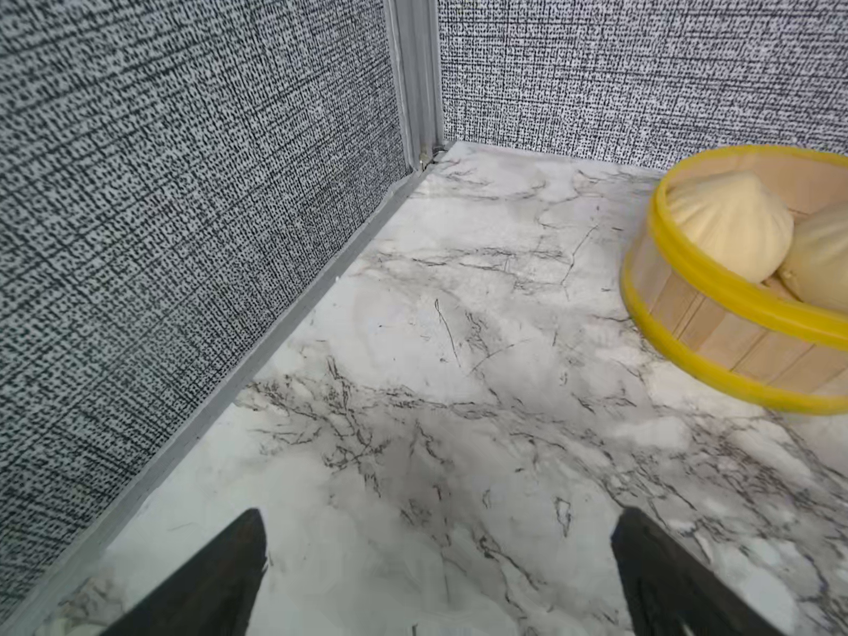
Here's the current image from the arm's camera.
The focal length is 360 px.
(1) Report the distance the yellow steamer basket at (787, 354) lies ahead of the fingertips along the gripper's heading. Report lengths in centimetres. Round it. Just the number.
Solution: 9
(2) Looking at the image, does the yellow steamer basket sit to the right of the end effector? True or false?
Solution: true
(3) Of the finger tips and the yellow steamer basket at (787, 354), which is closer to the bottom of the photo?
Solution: the finger tips
